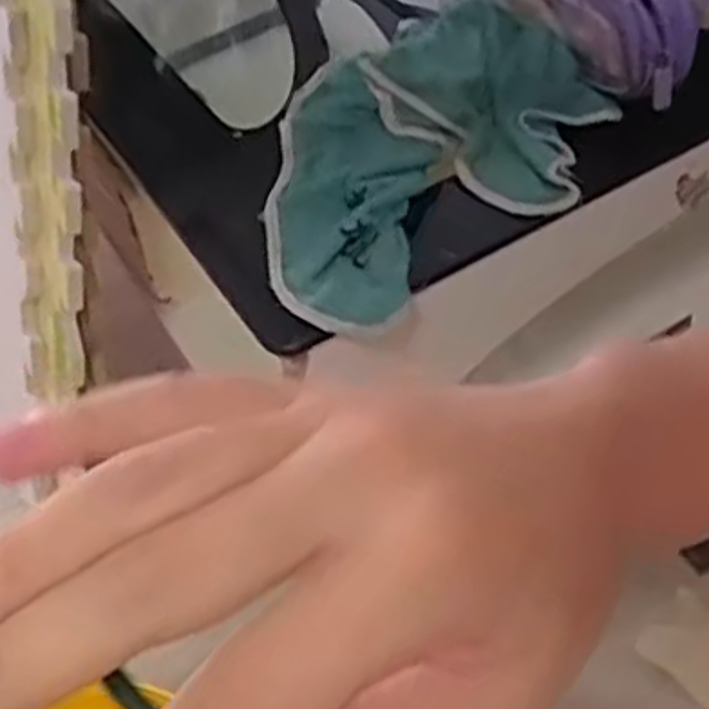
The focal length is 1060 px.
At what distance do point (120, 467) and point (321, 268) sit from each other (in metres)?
0.44

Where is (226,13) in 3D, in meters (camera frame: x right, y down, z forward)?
(-0.109, -0.290, 0.895)

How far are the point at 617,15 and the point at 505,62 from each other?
81mm

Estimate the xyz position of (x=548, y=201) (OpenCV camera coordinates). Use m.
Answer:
(0.120, -0.094, 0.645)

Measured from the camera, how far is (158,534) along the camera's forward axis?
0.18 m

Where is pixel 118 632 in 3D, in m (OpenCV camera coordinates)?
(-0.039, 0.046, 0.179)

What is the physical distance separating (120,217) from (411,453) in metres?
0.79

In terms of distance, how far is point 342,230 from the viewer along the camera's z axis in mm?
633

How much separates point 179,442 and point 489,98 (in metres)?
0.53

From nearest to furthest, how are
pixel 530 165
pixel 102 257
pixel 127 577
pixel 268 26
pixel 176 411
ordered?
pixel 127 577 < pixel 176 411 < pixel 530 165 < pixel 268 26 < pixel 102 257

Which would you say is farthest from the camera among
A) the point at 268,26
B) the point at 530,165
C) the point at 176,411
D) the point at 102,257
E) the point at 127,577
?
the point at 102,257

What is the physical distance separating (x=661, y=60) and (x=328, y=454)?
53.7cm

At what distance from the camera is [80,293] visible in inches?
31.03

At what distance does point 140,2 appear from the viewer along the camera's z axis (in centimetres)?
89.3

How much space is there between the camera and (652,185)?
67.3 centimetres

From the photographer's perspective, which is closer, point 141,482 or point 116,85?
point 141,482

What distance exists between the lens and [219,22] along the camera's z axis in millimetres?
903

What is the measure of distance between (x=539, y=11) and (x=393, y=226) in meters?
0.19

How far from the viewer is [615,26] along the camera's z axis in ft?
2.10

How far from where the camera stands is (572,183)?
25.33 inches

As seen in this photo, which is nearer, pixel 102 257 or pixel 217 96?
pixel 217 96

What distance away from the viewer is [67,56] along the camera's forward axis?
26.54 inches

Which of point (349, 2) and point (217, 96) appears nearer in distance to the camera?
point (349, 2)
